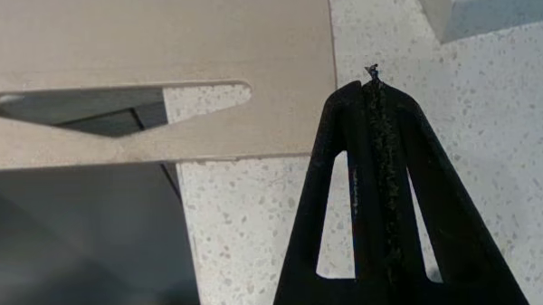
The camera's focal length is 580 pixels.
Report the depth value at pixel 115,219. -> about 58.9 centimetres
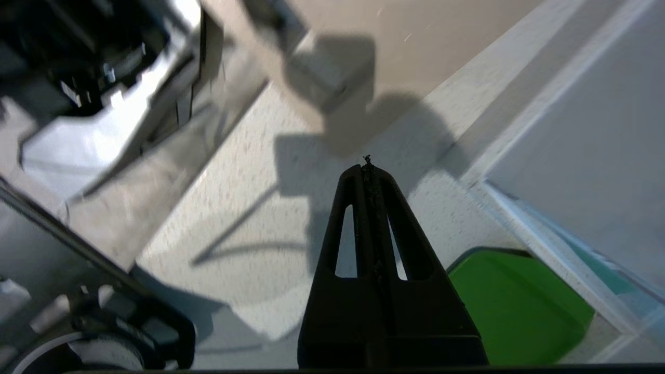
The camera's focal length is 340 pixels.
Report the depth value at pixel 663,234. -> about 17.3 centimetres
